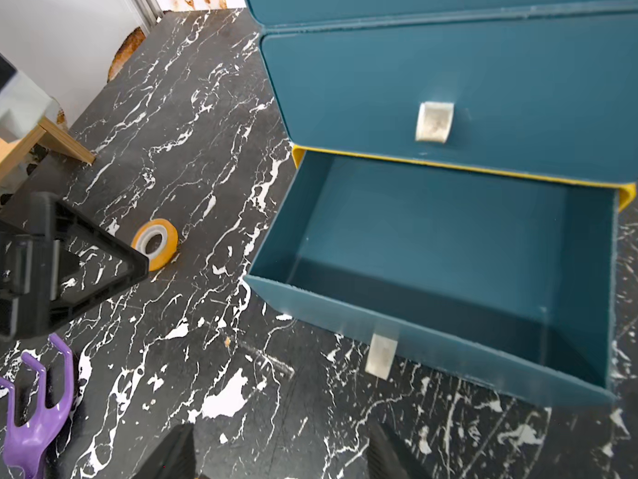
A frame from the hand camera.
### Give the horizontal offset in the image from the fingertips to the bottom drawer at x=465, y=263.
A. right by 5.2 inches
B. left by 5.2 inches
A.

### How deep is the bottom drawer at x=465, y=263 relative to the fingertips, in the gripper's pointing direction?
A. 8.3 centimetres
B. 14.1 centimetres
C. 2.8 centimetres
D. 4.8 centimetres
B.

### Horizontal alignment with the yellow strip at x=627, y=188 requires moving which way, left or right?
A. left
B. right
B.

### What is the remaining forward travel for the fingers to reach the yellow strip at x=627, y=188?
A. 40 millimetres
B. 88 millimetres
B.

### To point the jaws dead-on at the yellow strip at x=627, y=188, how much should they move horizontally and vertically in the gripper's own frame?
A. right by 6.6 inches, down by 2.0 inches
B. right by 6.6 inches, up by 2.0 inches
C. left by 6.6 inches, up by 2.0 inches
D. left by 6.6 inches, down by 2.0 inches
B.

